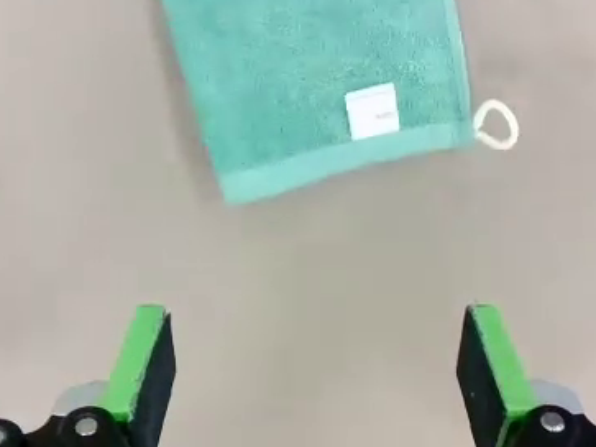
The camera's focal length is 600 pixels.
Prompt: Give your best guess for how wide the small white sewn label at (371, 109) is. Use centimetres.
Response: 3.1

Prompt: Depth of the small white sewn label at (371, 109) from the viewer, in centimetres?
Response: 37.3

